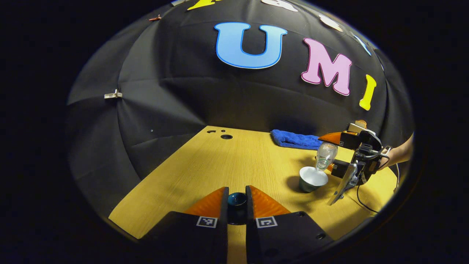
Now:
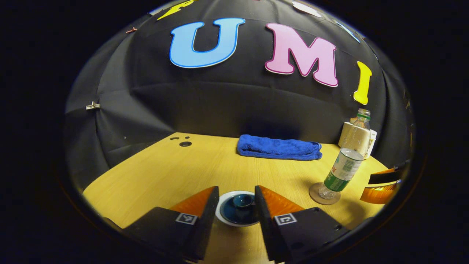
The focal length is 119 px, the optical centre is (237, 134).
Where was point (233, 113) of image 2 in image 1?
[271, 111]
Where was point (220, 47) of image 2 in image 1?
[268, 53]
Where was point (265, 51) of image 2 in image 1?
[301, 62]
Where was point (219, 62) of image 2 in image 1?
[267, 66]
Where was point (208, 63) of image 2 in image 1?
[257, 66]
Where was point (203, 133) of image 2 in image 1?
[235, 127]
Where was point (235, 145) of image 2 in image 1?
[270, 138]
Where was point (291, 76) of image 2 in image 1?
[318, 85]
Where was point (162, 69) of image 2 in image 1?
[202, 63]
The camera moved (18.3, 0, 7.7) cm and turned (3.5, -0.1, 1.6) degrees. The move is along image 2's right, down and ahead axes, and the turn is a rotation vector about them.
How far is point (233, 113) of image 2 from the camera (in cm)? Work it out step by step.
In image 1: (271, 111)
Lens distortion: too large to triangulate
Estimated depth ≈ 50.5 cm
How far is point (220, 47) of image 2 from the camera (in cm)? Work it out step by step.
In image 1: (268, 53)
Lens distortion: too large to triangulate
Estimated depth ≈ 33.4 cm
